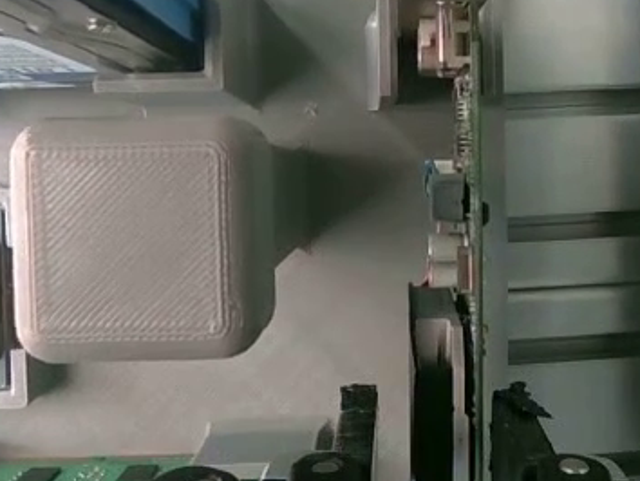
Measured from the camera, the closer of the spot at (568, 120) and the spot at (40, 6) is the spot at (40, 6).
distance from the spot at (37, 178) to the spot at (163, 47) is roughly 3 in
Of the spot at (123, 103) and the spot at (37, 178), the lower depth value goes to the spot at (37, 178).
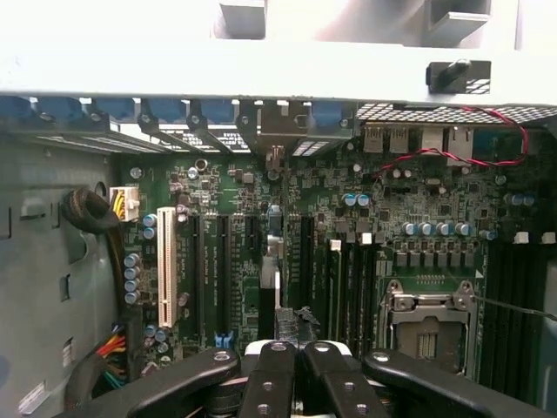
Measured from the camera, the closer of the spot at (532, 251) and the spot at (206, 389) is the spot at (206, 389).
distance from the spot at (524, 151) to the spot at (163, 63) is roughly 9 in
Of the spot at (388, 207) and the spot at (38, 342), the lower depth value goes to the spot at (38, 342).
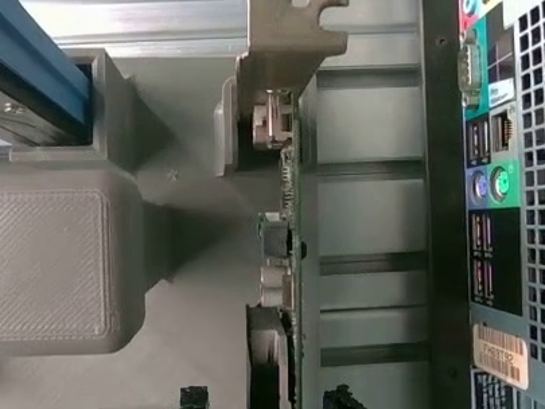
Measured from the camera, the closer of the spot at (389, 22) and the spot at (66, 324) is the spot at (66, 324).
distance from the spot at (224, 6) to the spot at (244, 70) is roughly 5 in
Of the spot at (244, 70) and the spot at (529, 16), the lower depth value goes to the spot at (244, 70).
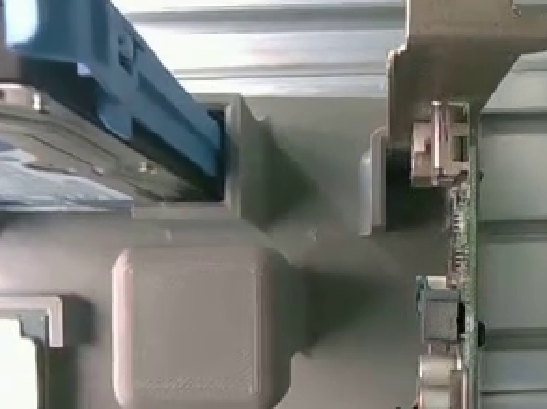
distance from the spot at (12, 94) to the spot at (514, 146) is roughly 7 in
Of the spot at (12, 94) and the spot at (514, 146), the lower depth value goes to the spot at (12, 94).
